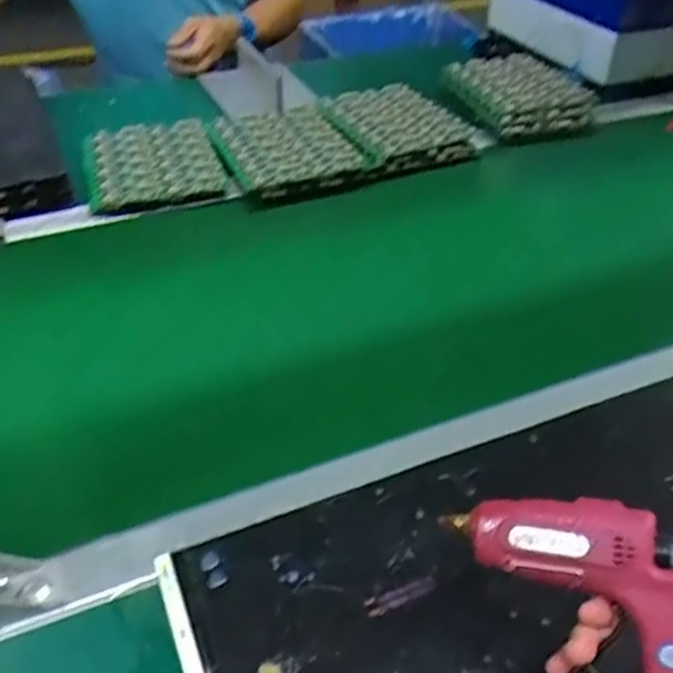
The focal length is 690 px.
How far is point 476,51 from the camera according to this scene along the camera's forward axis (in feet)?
3.90

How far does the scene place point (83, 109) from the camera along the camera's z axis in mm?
1042

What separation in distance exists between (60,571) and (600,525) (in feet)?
1.11

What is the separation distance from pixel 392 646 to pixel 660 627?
0.16m

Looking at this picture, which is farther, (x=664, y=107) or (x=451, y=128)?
(x=664, y=107)

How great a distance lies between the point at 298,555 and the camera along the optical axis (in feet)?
1.55

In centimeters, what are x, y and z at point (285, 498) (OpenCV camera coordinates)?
(-3.8, 11.9, 50.9)

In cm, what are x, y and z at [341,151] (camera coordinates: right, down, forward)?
(0.6, -22.8, 85.3)

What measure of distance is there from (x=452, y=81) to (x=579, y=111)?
0.634ft

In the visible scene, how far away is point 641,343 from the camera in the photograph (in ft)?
4.66

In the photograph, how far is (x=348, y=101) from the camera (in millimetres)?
971

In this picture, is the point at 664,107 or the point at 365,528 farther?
the point at 664,107

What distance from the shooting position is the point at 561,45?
1.18 m

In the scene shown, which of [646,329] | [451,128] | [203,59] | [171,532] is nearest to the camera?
[171,532]

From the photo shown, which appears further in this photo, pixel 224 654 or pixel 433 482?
pixel 433 482

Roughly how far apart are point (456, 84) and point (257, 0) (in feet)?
1.55

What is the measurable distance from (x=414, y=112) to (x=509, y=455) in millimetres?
573

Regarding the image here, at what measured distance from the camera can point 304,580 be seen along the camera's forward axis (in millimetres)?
459

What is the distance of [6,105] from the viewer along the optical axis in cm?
91.6

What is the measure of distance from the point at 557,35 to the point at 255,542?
3.391 ft

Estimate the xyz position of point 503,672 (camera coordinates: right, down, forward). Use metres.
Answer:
(0.101, 0.203, 0.420)

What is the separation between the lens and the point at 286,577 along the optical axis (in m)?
0.46

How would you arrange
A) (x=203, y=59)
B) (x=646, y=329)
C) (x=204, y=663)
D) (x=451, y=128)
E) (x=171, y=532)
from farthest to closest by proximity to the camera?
1. (x=646, y=329)
2. (x=203, y=59)
3. (x=451, y=128)
4. (x=171, y=532)
5. (x=204, y=663)
